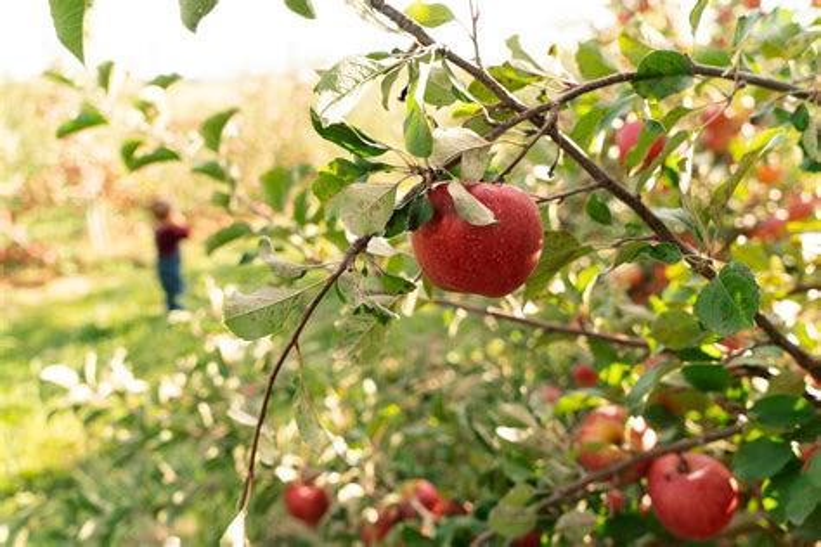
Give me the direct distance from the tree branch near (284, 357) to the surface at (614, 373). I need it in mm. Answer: 512 mm
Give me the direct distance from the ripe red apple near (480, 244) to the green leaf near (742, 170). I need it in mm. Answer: 227 mm
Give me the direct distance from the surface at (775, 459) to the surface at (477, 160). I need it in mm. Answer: 393 mm
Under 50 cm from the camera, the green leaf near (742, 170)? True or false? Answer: False
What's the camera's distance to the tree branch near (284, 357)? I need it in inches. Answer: 30.4 in
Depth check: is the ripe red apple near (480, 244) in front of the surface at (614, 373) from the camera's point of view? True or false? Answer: True
